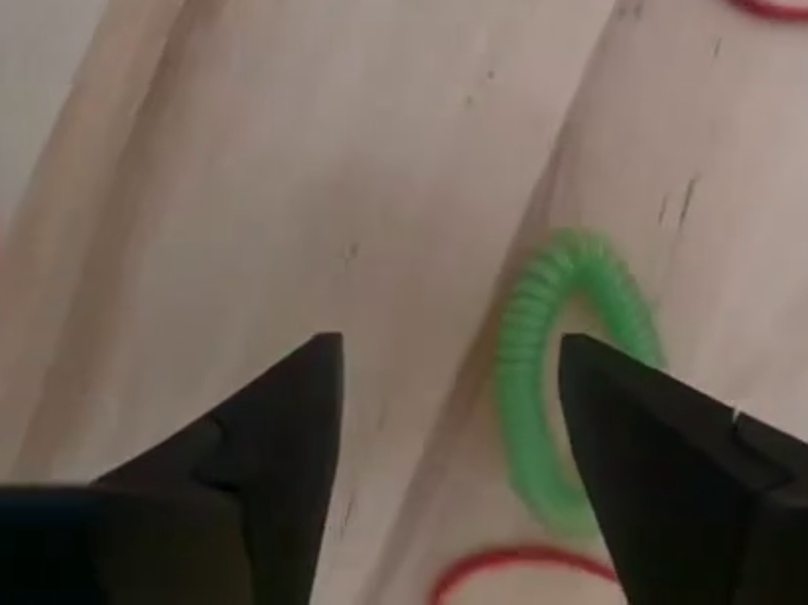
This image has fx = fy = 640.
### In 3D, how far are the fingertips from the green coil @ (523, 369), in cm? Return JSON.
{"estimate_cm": 2.7}

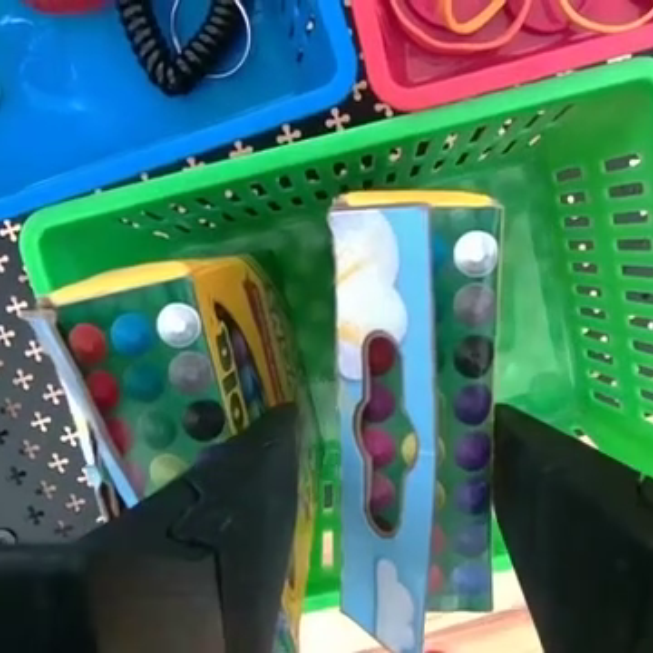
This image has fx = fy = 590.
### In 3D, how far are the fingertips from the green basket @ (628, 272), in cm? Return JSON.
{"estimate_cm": 8.1}

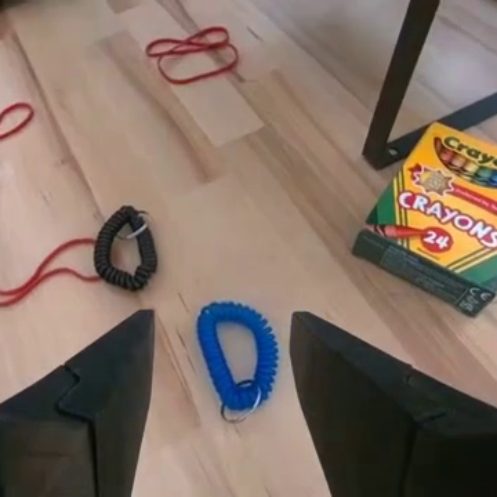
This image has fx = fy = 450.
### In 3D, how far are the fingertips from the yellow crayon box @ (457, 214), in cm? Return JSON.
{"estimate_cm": 19.0}

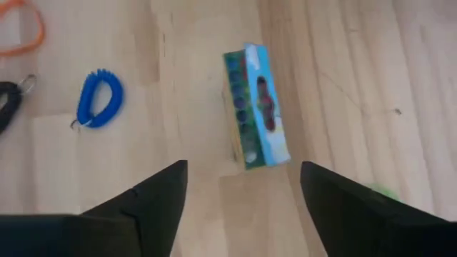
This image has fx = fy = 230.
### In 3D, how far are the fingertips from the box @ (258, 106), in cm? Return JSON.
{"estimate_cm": 3.8}

